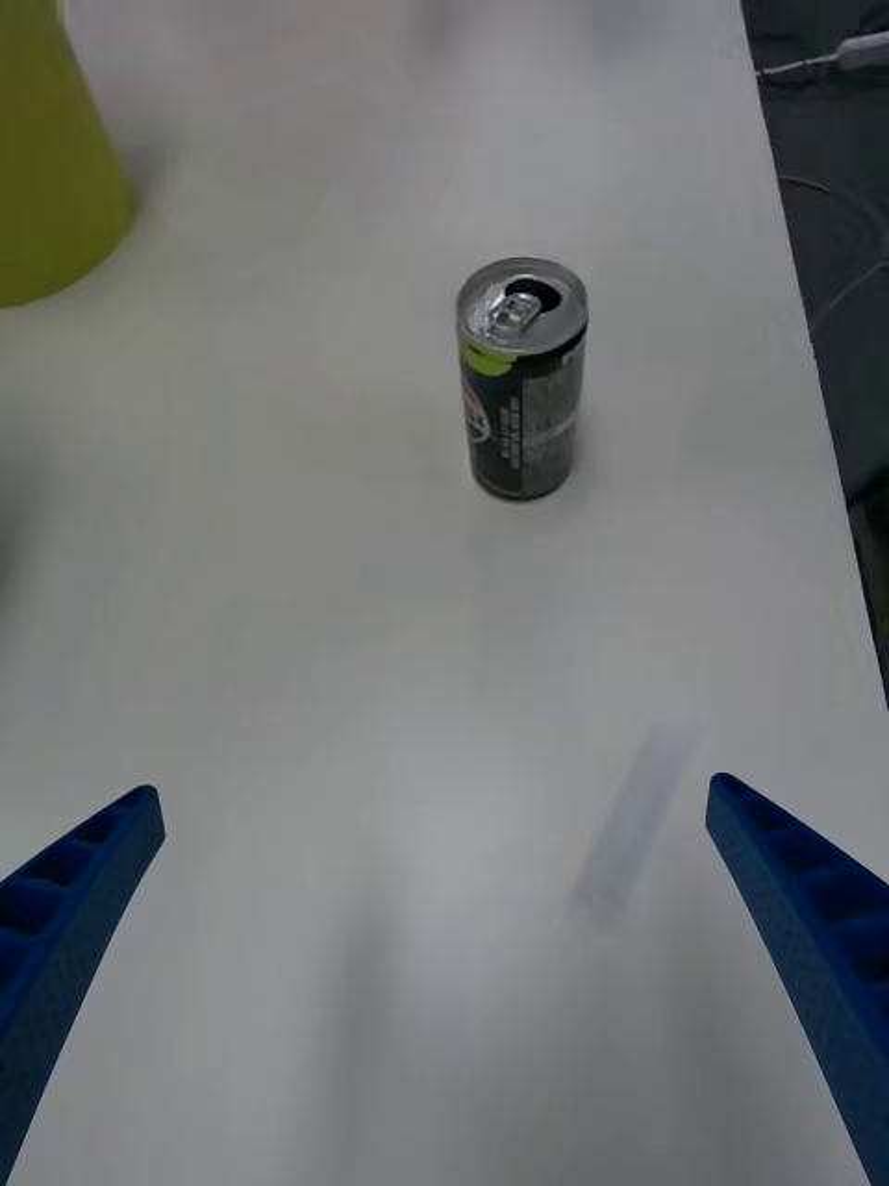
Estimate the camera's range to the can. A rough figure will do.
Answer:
0.29m.
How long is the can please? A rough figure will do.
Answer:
0.11m.
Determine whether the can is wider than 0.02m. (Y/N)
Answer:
Y.
